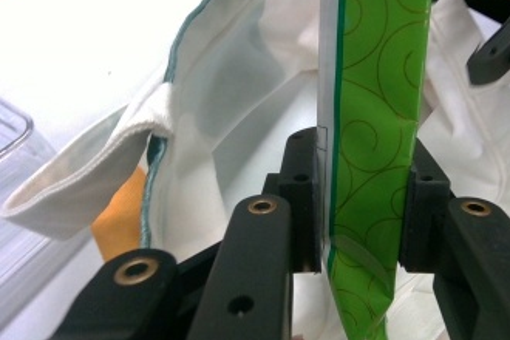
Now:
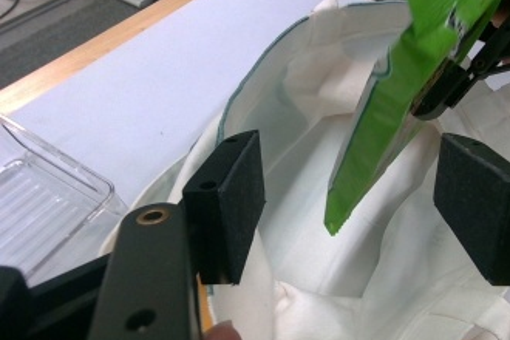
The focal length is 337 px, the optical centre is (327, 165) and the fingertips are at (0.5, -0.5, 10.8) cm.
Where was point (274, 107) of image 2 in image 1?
[246, 51]
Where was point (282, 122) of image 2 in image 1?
[255, 70]
